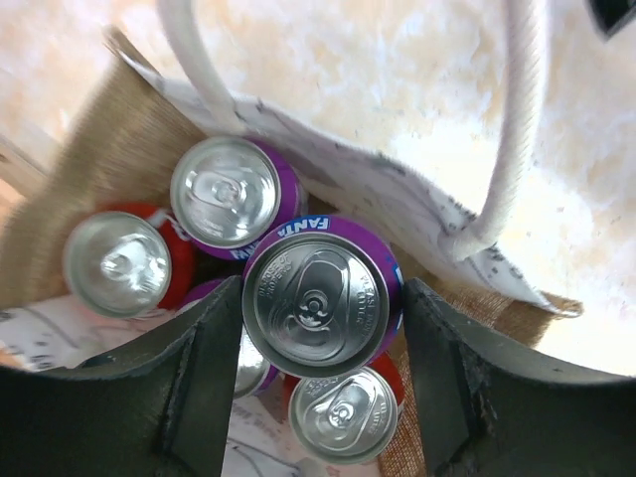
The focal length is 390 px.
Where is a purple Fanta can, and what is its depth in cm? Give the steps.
Position in the image: (323, 283)
Edges: (321, 216), (321, 377)
Apparent size = 377 - 216 = 161 px
Physical size ≈ 5.7 cm
Distance from the camera = focal length · physical size / apparent size = 390 · 5.7 / 161 = 13.8 cm
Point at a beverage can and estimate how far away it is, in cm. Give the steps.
Position in the image: (343, 416)
Edges: (292, 429), (397, 408)
Apparent size = √((397 - 292)² + (429 - 408)²) = 107 px
Physical size ≈ 5.2 cm
Distance from the camera = focal length · physical size / apparent size = 390 · 5.2 / 107 = 19.0 cm
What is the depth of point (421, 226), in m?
0.196
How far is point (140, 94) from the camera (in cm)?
17.0
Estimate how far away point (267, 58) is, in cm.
29.9
